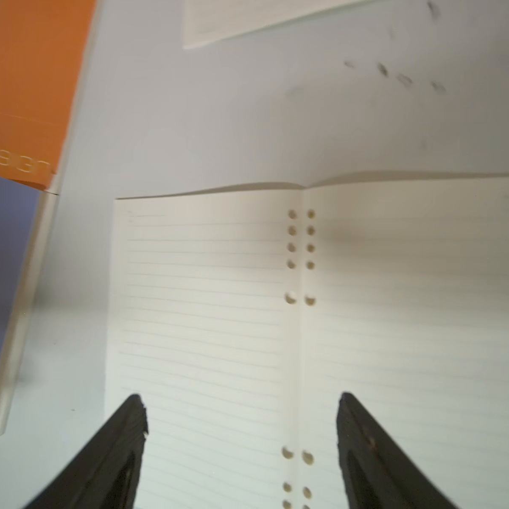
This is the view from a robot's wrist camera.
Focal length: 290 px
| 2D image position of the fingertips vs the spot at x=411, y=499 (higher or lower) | Higher |
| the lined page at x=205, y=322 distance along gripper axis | 9.6 centimeters |
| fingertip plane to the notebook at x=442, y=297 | 6.7 centimeters |
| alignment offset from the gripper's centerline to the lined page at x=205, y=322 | Left by 1.9 centimeters and down by 4.3 centimeters |
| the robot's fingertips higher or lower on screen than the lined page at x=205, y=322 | Lower |
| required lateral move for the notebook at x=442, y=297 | Right |
